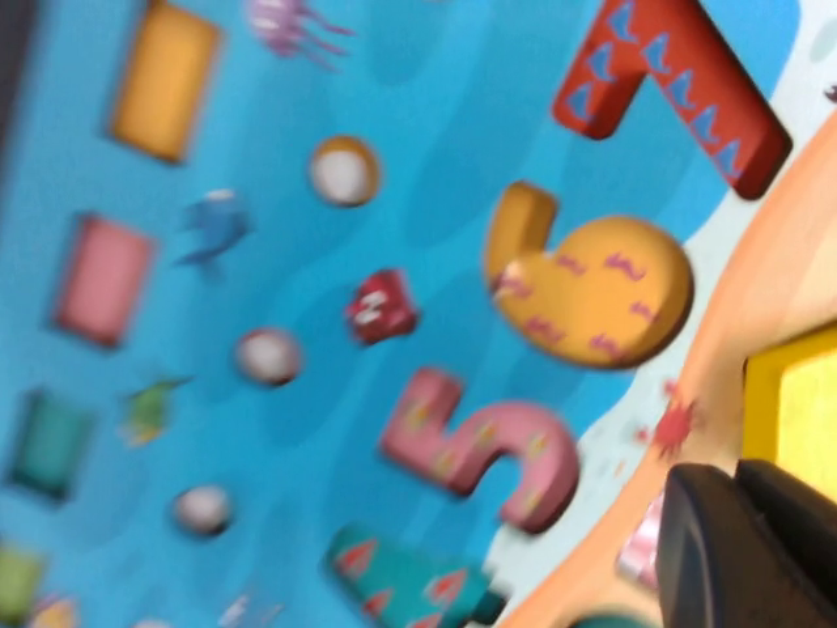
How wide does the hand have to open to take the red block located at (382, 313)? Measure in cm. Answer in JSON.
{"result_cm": 1.2}
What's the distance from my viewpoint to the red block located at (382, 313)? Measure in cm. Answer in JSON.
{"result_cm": 14.9}
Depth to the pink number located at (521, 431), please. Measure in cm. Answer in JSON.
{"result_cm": 15.4}
